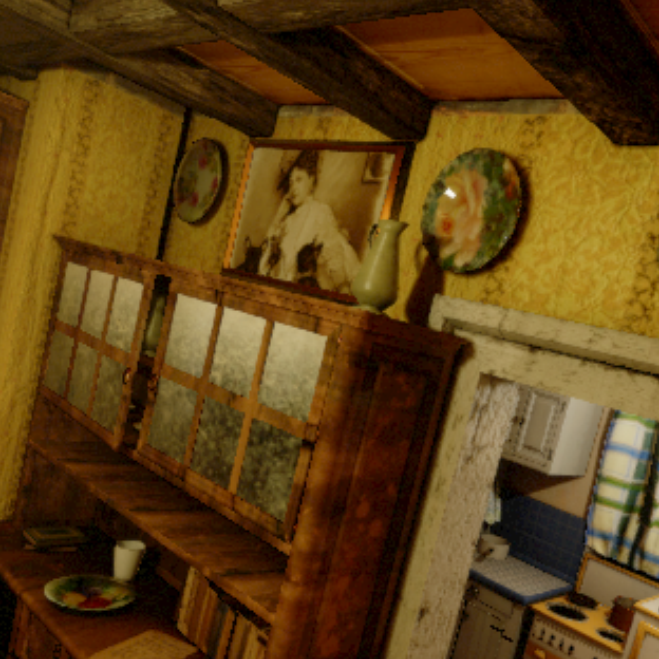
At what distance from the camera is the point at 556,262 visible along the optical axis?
6.09 ft

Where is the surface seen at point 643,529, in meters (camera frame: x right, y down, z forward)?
(1.96, 1.25, 3.84)

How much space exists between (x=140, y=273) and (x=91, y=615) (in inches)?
46.9

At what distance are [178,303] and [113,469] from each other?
90 cm

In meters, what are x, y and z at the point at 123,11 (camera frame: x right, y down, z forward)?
(-0.54, -0.86, 2.17)

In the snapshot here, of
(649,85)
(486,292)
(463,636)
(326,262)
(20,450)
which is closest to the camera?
(649,85)

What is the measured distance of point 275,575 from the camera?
2.07 meters

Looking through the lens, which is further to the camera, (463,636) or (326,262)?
(463,636)

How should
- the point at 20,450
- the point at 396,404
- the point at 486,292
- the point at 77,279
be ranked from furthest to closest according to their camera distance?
the point at 20,450
the point at 77,279
the point at 486,292
the point at 396,404

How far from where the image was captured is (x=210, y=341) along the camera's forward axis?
2.21 metres

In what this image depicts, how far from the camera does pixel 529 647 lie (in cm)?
373

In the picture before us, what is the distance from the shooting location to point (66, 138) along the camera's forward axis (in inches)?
123

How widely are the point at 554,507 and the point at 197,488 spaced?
3095 mm

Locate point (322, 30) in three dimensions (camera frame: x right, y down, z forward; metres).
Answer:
(0.01, -0.79, 2.01)

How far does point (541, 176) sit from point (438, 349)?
58 centimetres

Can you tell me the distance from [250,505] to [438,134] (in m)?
1.32

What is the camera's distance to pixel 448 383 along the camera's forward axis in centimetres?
202

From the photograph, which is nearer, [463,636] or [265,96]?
[265,96]

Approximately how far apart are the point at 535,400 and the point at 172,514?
255cm

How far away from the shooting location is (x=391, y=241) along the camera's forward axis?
1.99m

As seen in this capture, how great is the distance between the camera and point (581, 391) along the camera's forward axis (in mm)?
1684

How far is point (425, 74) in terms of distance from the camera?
2.11 m

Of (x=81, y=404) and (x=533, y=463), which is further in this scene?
(x=533, y=463)
